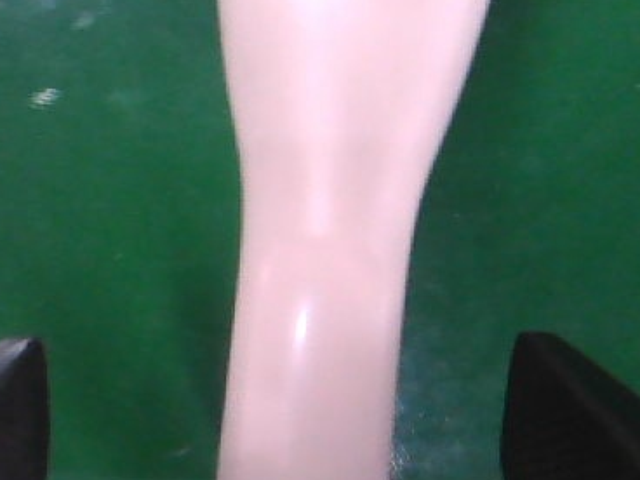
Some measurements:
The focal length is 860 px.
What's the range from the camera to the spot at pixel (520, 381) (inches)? 4.6
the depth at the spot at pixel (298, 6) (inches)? 4.6
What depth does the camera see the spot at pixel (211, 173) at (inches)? 7.2
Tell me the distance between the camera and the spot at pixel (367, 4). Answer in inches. 4.6
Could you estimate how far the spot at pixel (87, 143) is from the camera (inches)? 7.0
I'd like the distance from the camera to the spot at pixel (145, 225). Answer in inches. 7.3
